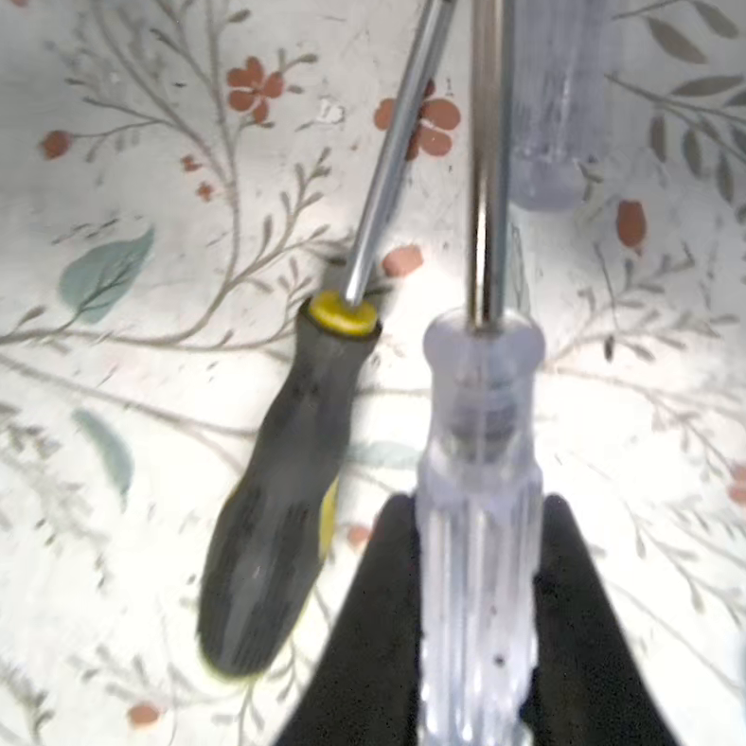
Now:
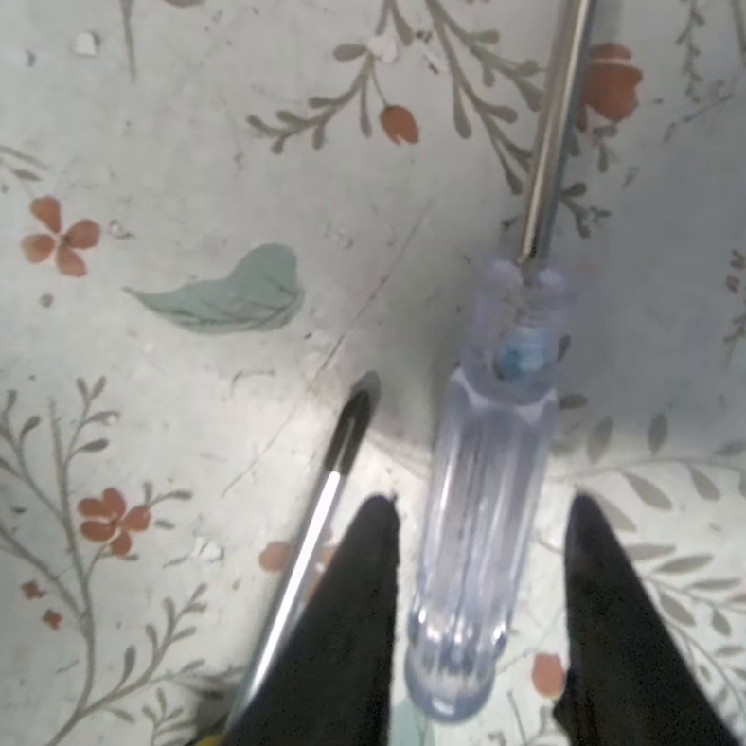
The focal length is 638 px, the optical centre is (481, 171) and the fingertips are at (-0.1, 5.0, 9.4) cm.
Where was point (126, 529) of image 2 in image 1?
[264, 97]
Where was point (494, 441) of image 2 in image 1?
out of view
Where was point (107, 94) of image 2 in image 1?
out of view
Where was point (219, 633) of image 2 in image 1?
[340, 197]
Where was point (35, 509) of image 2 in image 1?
[192, 83]
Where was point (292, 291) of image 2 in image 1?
out of view
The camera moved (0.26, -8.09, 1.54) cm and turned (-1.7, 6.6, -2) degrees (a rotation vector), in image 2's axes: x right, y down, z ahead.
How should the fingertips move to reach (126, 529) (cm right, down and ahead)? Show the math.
Same point in image 1: (264, 97)
Lens distortion: small
Without the rotation = (264, 97) rotated by (1.7, -6.6, 2) degrees = (180, 64)
Disparity in y = 64 - 529 = -465 px
Pixels from centre = 64 - 171 = -107 px
Depth = (focal length * move down - pixels from centre * move ahead) / disparity = (638 * (-8.09) - (-107) * 1.54) / (-465) = (-5161.42 - (-164.78)) / (-465) = -4996.64 / (-465) = 10.7 cm
Right of the camera ≈ -5.9 cm
Down from the camera ≈ 5.6 cm
From the fingertips = (right, down, depth) - fingertips = (-5.9, 5.6, 10.7) - (-0.1, 5.0, 9.4) = (-5.8, 0.6, 1.3) cm
Would the fingertips close on that exact spot? no
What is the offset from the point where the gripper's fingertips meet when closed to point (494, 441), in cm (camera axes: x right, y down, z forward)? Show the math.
Same point in image 1: out of view, so can't triangulate
Estimated depth ≈ 10.0 cm
Right of the camera ≈ 0.2 cm
Down from the camera ≈ 4.0 cm
From the fingertips = (right, down, depth) - fingertips = (0.2, 4.0, 10.0) - (-0.1, 5.0, 9.4) = (0.3, -1.0, 0.6) cm
Would the fingertips close on that exact spot? maybe
